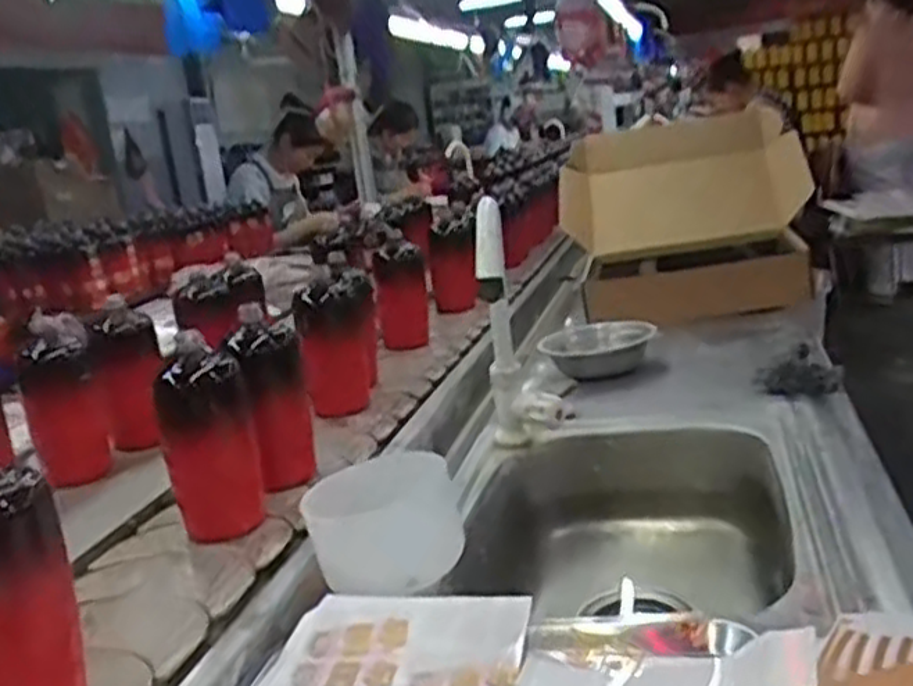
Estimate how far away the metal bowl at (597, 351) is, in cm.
140.7
